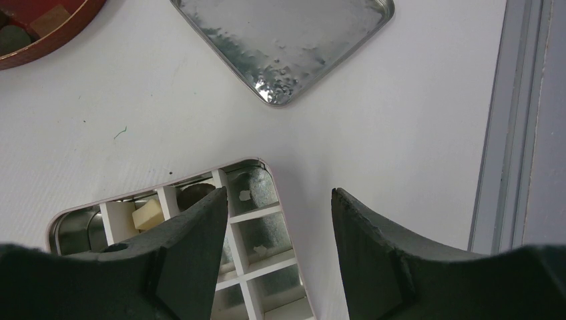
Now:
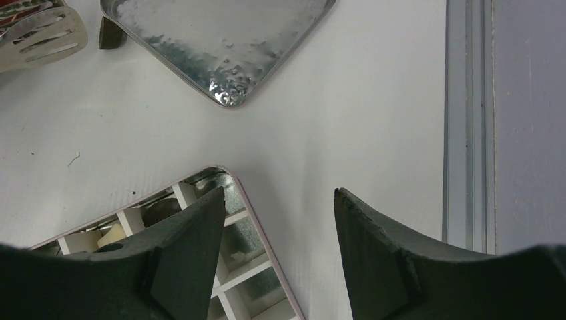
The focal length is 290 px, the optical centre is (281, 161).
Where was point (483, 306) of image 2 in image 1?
on the gripper
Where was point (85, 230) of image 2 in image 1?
[121, 200]
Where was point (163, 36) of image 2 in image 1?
[221, 29]
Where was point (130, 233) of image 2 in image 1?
[166, 210]
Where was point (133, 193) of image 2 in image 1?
[170, 173]
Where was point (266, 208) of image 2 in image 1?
[294, 208]
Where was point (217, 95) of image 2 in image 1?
[263, 92]
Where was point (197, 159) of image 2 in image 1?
[235, 150]
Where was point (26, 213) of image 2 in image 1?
[70, 175]
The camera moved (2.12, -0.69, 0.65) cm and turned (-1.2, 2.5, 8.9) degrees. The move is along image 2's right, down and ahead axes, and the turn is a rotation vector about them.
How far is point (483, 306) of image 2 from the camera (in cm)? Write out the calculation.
Match in image 1: it moves with the camera, so can't triangulate
Depth ≈ 4.4 cm
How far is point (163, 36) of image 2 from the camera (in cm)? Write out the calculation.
Match in image 1: (221, 29)
Lens distortion: small
Corrected for the turn = (221, 29) rotated by (1.2, -2.5, -8.9) degrees = (186, 32)
Disparity in x = 186 − 163 = 23 px
Pixels from centre = 186 − 281 = -95 px
Depth = (focal length × move right − pixels from centre × move ahead) ÷ disparity = (290 × 2.12 − (-95) × 0.65) ÷ 23 = (614.8 − (-61.75)) ÷ 23 = 676.55 ÷ 23 = 29.4 cm
